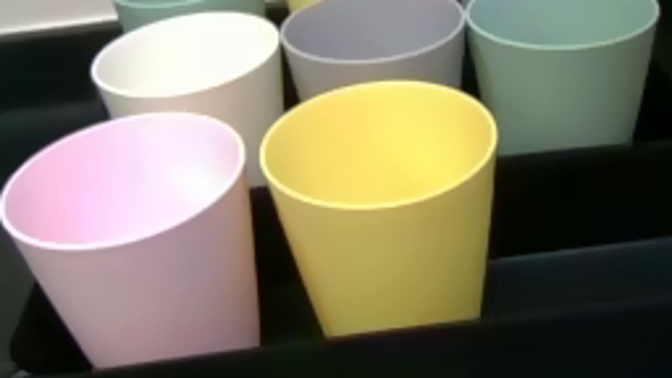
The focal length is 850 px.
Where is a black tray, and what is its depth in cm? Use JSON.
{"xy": [654, 255], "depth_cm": 34.1}
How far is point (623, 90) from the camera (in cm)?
33.0
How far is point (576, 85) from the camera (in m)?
0.32
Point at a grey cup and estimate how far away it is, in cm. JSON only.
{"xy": [374, 35], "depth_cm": 37.6}
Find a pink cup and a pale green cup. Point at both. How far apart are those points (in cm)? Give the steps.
Pink cup: pixel (122, 206), depth ≈ 28.5 cm
Pale green cup: pixel (560, 24), depth ≈ 37.4 cm
Offset across the image ≈ 18.1 cm
Depth offset = 37.4 - 28.5 = 8.9 cm
Distance = √(offset across the image² + depth offset²) = √(18.1² + 8.9²) = 20.2 cm
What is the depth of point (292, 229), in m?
0.26
